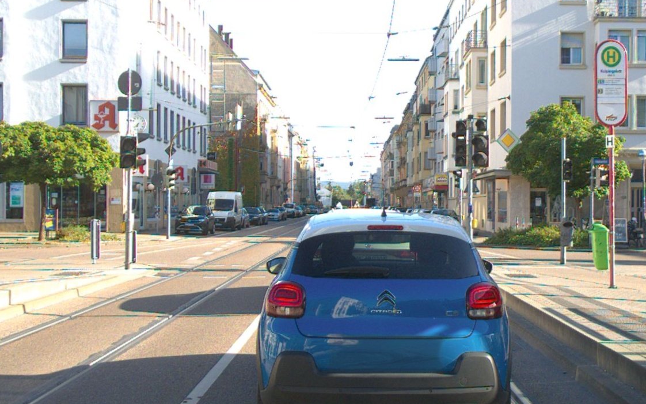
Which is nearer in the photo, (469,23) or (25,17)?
(25,17)

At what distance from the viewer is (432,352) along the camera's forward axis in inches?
226

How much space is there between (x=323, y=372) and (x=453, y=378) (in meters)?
0.81

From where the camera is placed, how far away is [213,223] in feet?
179

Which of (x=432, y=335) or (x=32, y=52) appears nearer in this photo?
(x=432, y=335)

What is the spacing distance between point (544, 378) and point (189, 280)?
39.9ft

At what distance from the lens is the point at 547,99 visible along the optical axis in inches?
1880

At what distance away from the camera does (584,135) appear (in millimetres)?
38169

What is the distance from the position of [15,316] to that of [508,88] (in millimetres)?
39156

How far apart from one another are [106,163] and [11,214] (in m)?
11.4

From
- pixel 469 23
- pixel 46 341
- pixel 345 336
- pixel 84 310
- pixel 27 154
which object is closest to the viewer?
pixel 345 336

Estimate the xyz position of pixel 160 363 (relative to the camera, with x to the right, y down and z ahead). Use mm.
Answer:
(-1597, 1515, 9284)

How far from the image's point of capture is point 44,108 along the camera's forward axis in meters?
48.7

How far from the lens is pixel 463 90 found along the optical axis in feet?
231

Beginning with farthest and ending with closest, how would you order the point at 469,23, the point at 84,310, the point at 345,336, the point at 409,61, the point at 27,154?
the point at 469,23
the point at 409,61
the point at 27,154
the point at 84,310
the point at 345,336

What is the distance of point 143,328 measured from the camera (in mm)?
11964

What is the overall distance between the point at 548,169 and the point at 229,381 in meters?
32.2

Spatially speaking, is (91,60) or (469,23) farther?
(469,23)

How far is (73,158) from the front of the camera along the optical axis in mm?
37999

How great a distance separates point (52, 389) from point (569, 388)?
4393 millimetres

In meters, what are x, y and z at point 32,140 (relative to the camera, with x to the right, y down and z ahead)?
(-12.40, -2.51, 40.67)

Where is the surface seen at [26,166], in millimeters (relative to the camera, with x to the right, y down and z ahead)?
(-12154, -1395, 39018)

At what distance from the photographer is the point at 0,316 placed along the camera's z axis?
40.8 feet
